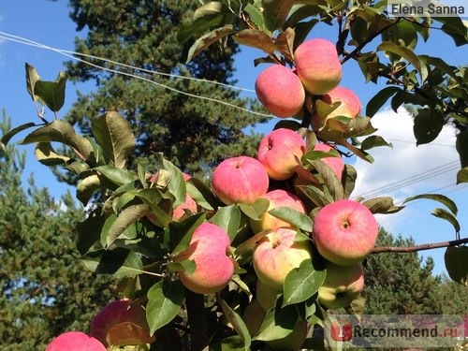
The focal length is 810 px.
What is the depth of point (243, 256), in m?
0.97
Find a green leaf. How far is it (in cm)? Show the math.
Pixel: (61, 137)
Opposite edges: (33, 131), (92, 145)
Span in the image = sqrt((92 - 33)^2 + (145 - 131)^2) = 61 px
Physical span: about 7.0 cm
Distance from the camera = focal length * physical span / span in the image = 810 * 7.0 / 61 = 93.0 cm
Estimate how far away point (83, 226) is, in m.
0.94
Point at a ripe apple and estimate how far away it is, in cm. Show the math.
Pixel: (208, 260)
Opposite edges: (204, 293), (211, 224)
Span in the image = sqrt((211 - 204)^2 + (293 - 224)^2) = 69 px
Physical span: about 7.6 cm
Distance from the camera = focal length * physical span / span in the image = 810 * 7.6 / 69 = 89.2 cm
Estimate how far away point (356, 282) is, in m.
0.93
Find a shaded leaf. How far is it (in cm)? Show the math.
Pixel: (113, 262)
Opposite edges: (80, 259), (142, 266)
Span in the image = sqrt((142 - 80)^2 + (266 - 259)^2) = 62 px
Physical span: about 6.8 cm
Distance from the camera = focal length * physical span / span in the image = 810 * 6.8 / 62 = 88.8 cm
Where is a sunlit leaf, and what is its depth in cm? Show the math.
Pixel: (113, 138)
Opposite edges: (105, 114), (124, 165)
Span in the image = sqrt((124 - 105)^2 + (165 - 114)^2) = 54 px
Physical span: about 6.2 cm
Distance from the camera = focal length * physical span / span in the image = 810 * 6.2 / 54 = 93.0 cm
